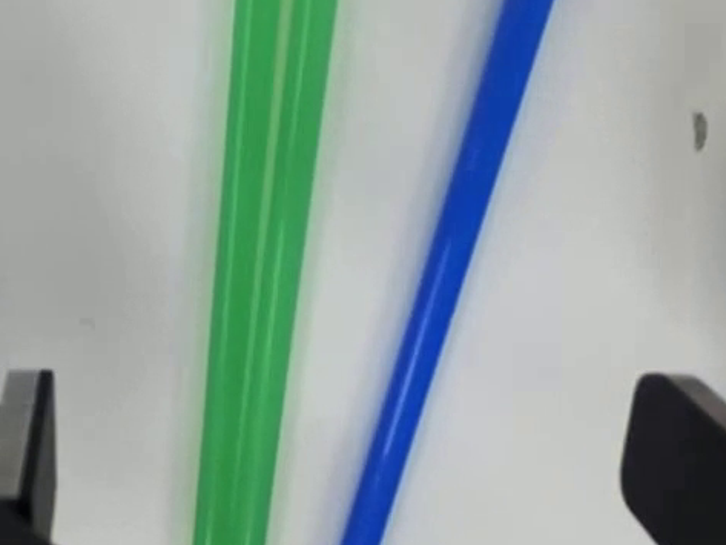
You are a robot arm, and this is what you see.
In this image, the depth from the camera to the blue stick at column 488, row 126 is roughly 20.8 centimeters.
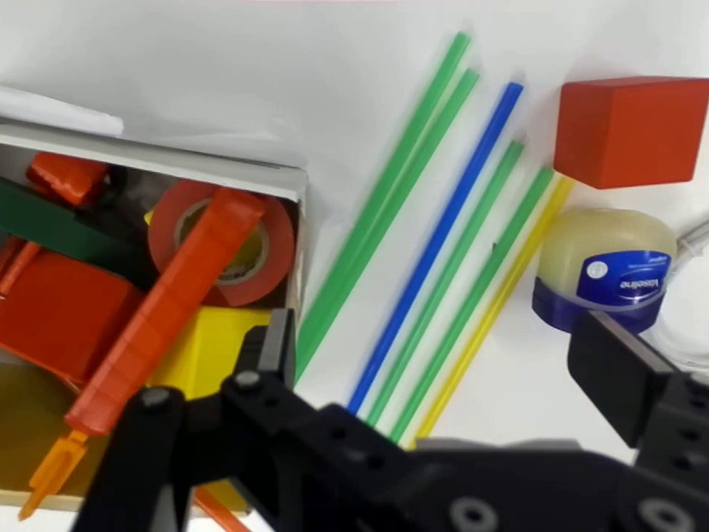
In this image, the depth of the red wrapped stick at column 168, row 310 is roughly 21.6 centimeters.
